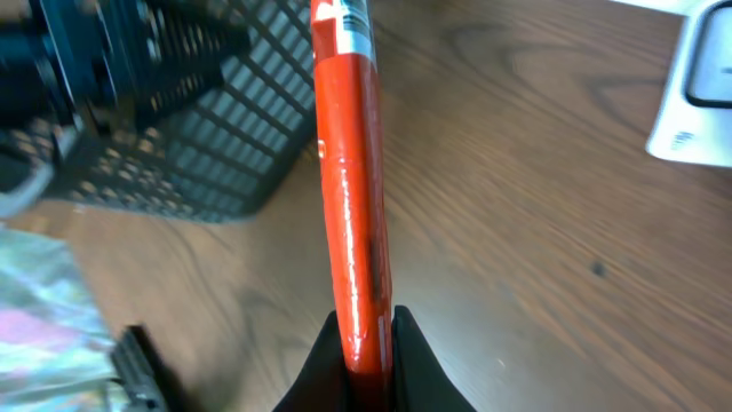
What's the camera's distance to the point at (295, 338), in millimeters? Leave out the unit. 477
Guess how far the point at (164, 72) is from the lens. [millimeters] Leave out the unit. 210
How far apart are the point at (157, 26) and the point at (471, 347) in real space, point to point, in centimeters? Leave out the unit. 38.0
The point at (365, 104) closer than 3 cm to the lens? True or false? false
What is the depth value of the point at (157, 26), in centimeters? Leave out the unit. 20.2
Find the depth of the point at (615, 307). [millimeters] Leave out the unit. 340
